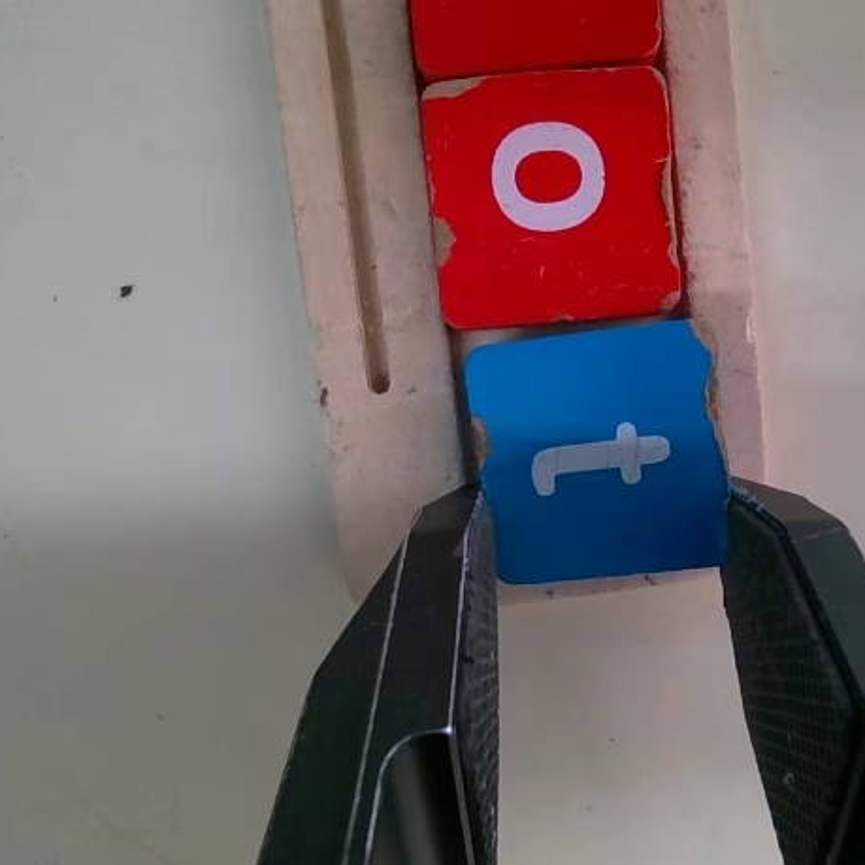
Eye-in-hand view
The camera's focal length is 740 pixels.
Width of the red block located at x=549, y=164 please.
Roughly 0.030 metres.
